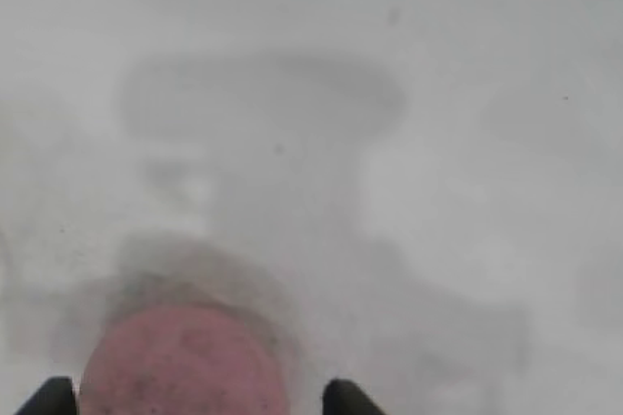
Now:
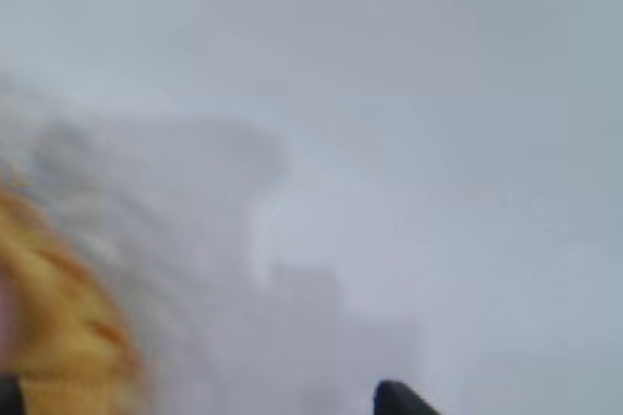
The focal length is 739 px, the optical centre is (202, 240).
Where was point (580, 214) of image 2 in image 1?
[367, 11]
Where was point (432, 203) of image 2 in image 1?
[200, 18]
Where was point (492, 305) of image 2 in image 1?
[276, 126]
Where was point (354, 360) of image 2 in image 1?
[134, 201]
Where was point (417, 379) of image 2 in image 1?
[202, 215]
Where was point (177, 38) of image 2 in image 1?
out of view
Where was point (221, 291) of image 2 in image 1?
out of view
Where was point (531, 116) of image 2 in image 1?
out of view
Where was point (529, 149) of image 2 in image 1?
out of view
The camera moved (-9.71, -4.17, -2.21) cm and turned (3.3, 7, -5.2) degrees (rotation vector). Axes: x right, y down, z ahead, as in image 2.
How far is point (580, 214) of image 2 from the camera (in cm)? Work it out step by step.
Match in image 1: (367, 11)
Lens distortion: small
Corrected for the turn = (367, 11) rotated by (-3.3, -7, 5.2) degrees = (290, 72)
Shift in x = 290 - 580 = -290 px
Pixels from centre = 290 - 202 = 88 px
Depth = (focal length * move right - pixels from centre * move ahead) / shift = (739 * (-9.71) - 88 * (-2.21)) / (-290) = (-7175.69 - (-194.48)) / (-290) = -6981.21 / (-290) = 24.1 cm
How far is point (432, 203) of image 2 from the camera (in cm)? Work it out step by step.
Match in image 1: (200, 18)
Lens distortion: small
Corrected for the turn = (200, 18) rotated by (-3.3, -7, 5.2) degrees = (128, 59)
Shift in x = 128 - 432 = -304 px
Pixels from centre = 128 - 202 = -74 px
Depth = (focal length * move right - pixels from centre * move ahead) / shift = (739 * (-9.71) - (-74) * (-2.21)) / (-304) = (-7175.69 - 163.54) / (-304) = -7339.23 / (-304) = 24.1 cm
